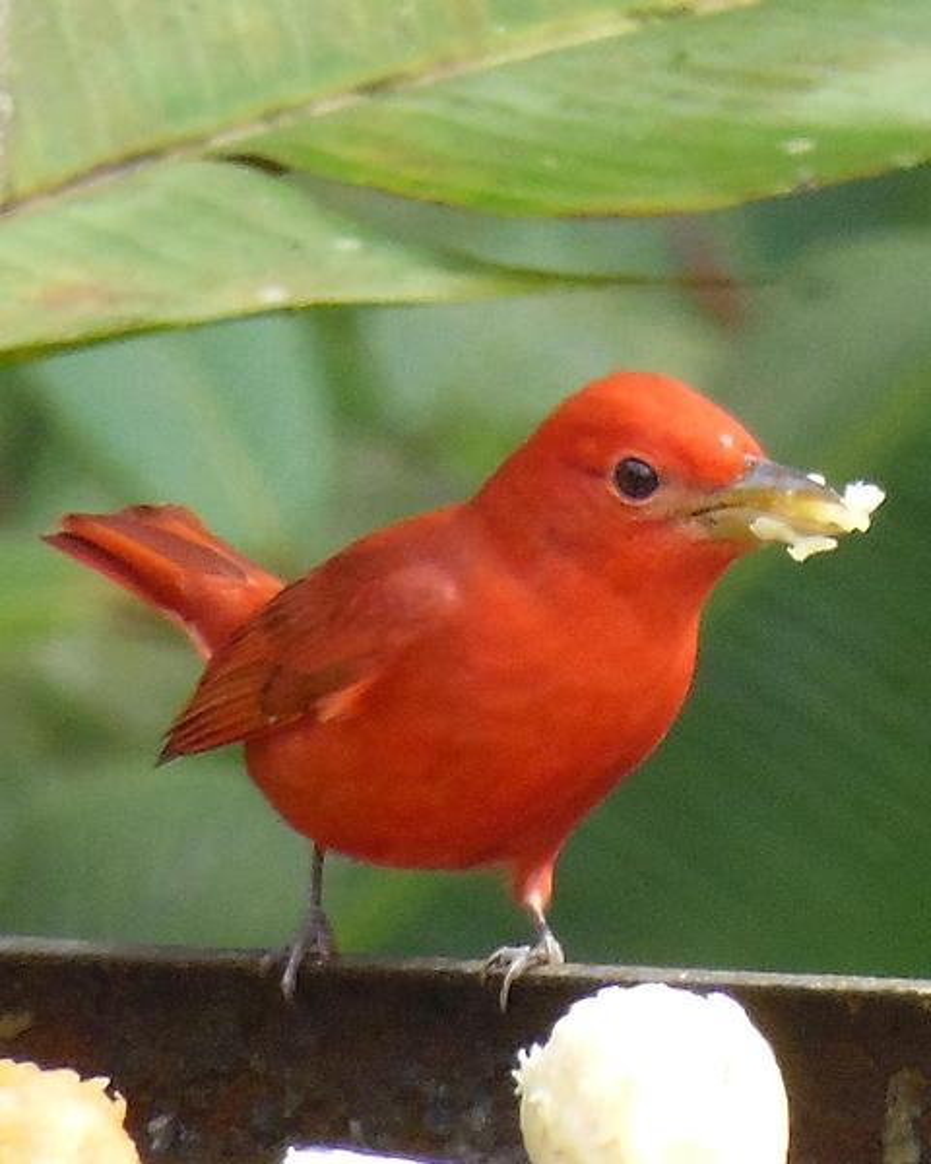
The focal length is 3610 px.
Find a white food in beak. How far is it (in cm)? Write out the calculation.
Location: (838, 517)
Opposite edges: (759, 540), (885, 497)
Size in pixels = √((885 − 759)² + (540 − 497)²) = 133 px
Real size ≈ 2.1 cm
Distance = focal length × real size ÷ size in pixels = 3610 × 2.1 ÷ 133 = 57.0 cm
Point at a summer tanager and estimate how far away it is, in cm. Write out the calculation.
Location: (468, 641)
Opposite edges: (165, 757), (829, 489)
Size in pixels = √((829 − 165)² + (757 − 489)²) = 716 px
Real size ≈ 13.1 cm
Distance = focal length × real size ÷ size in pixels = 3610 × 13.1 ÷ 716 = 66.0 cm
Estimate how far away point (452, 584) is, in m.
0.671
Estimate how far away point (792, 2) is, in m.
0.540
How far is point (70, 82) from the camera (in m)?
0.513
